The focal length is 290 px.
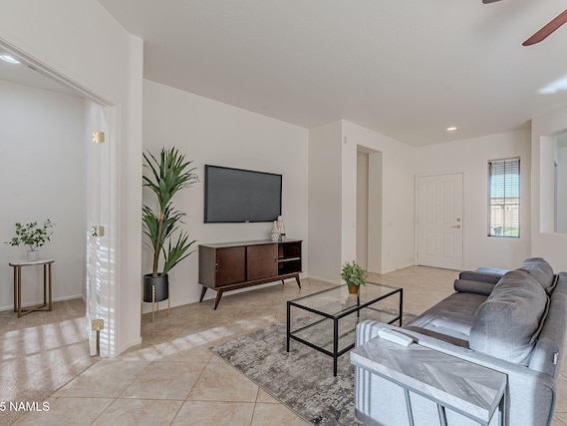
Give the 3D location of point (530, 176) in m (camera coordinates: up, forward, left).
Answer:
(0.62, 4.78, -4.17)

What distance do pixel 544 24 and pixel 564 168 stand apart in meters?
5.29

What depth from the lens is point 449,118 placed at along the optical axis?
4.49 meters

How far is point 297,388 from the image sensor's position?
187 centimetres

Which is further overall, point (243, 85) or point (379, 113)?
point (379, 113)

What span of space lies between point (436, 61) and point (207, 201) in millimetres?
2997

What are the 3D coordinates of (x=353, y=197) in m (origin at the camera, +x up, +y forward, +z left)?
(0.27, 4.86, -1.19)

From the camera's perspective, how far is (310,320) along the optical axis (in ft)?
9.76

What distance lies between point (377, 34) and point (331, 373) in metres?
2.71

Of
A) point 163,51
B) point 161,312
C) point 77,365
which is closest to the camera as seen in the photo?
point 77,365

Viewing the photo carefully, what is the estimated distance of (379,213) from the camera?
5.63m

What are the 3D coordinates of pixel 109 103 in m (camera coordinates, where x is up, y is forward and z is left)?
(0.86, 2.27, 1.36)

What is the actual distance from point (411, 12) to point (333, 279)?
12.0 feet

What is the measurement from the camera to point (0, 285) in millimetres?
3310

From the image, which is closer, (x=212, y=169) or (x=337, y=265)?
(x=212, y=169)

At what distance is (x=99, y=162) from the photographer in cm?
240

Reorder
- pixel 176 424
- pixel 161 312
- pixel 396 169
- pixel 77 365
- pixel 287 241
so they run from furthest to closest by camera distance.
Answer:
pixel 396 169 > pixel 287 241 > pixel 161 312 > pixel 77 365 > pixel 176 424

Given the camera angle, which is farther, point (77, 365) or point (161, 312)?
point (161, 312)

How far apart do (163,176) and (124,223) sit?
2.28 feet

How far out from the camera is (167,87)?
11.4ft

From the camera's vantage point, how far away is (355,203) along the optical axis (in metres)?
4.91

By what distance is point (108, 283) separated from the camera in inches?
91.0

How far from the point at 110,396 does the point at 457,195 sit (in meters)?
6.33
